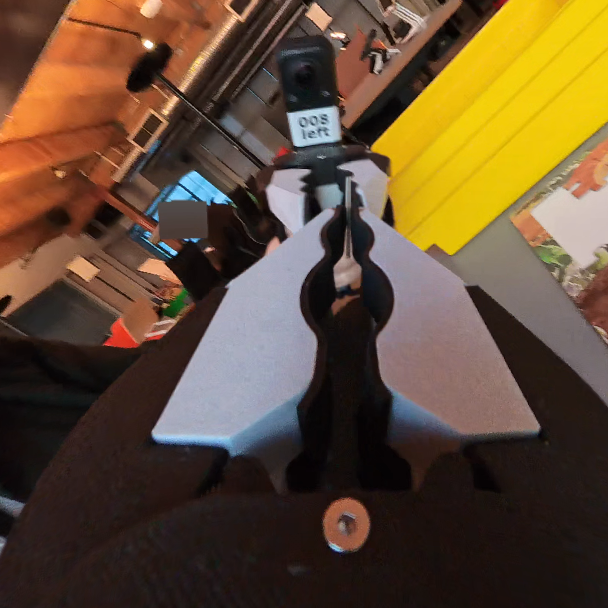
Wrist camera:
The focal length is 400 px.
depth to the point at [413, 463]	8 cm.
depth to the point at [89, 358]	45 cm.
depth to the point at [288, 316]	9 cm.
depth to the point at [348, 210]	14 cm.
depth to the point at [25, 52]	325 cm.
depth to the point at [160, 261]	382 cm.
